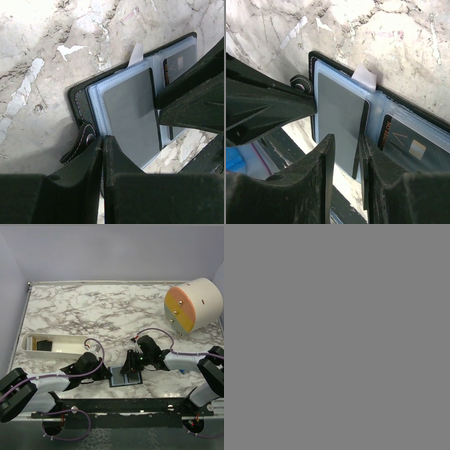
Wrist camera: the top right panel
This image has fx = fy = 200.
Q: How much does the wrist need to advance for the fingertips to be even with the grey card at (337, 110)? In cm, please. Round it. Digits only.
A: 2
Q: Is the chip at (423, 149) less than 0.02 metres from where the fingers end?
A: no
